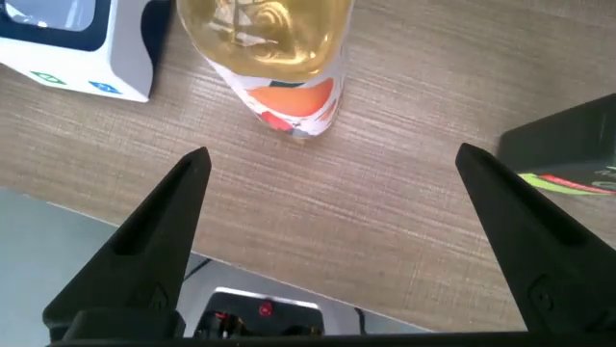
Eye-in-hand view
Could you work out the distance between the small black bottle seen at (567, 146) and the surface at (597, 49)? Answer in a sentence.
=> The Euclidean distance from the small black bottle seen at (567, 146) to the surface at (597, 49) measures 12.5cm.
the depth at the surface at (387, 219)? Answer in a sentence.
=> From the viewpoint of this photo, the surface at (387, 219) is 23.1cm away.
In this picture, how far from the camera is the small black bottle seen at (567, 146)? Answer in a sentence.
=> The z-distance from the camera to the small black bottle seen at (567, 146) is 17.0cm.
How far is the surface at (431, 168) from me, looking through this camera? Answer in a sentence.
=> The estimated depth of the surface at (431, 168) from the camera is 23.2cm.
Check whether the distance from the camera to the surface at (399, 37) exceeds 32cm. (yes/no)
=> No.
Estimate, in the real 3D scene, the distance from the surface at (387, 219) to the surface at (399, 37). Answer in a sentence.
=> The estimated distance from the surface at (399, 37) to the surface at (387, 219) is 14.0cm.
